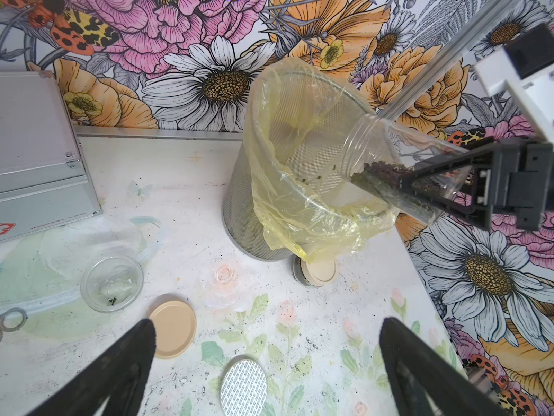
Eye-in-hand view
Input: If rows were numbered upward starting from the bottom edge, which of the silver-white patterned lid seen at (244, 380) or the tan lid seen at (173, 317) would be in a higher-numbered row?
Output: The tan lid.
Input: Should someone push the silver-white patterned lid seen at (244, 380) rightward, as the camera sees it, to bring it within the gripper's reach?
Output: Yes.
